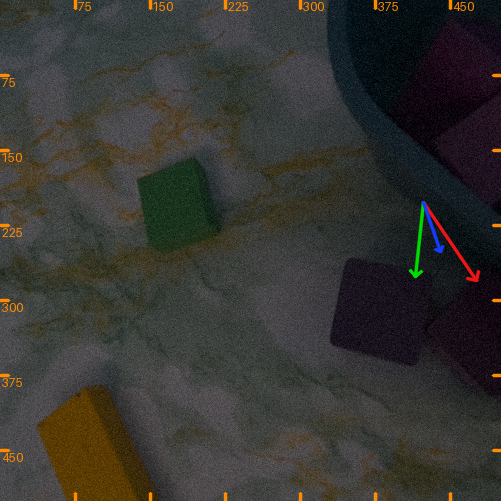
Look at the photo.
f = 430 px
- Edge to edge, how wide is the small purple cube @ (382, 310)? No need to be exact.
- About 30 millimetres.
